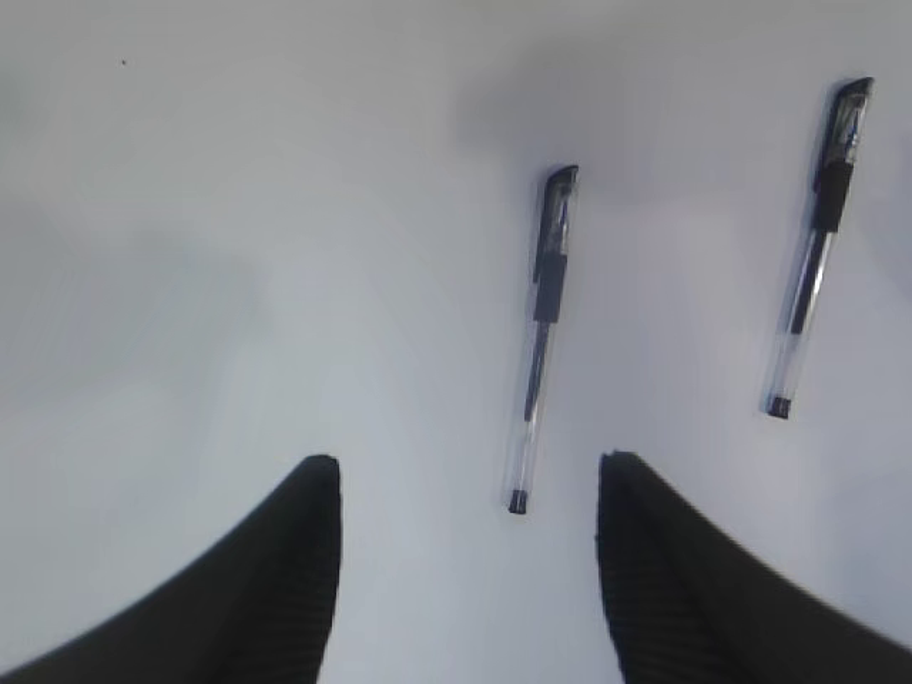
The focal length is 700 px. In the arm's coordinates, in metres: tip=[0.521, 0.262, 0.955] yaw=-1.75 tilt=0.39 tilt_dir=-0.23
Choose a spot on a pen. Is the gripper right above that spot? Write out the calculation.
Pen: pixel (850, 103)
Spot straight below the gripper: (454, 400)
Gap right in the picture ≈ 0.168 m
Gap up in the picture ≈ 0.129 m
Picture right, in the arm's axes = (cos(yaw), sin(yaw)) = (cos(-1.75), sin(-1.75)) = (-0.178, -0.984)
Picture up, in the arm's axes = (-sin(yaw), cos(yaw)) = (0.984, -0.178)
Move = gap right · picture right + gap up · picture up = 0.168 · (-0.178, -0.984) + 0.129 · (0.984, -0.178) = (0.097, -0.188) m
Target = tip + move = (0.521, 0.262) + (0.097, -0.188) = (0.618, 0.074) m
Length of the move = √(0.097² + (-0.188)²) = 0.212 m
Lined up (within 0.02 m)? 0.212 ≥ 0.02, so no
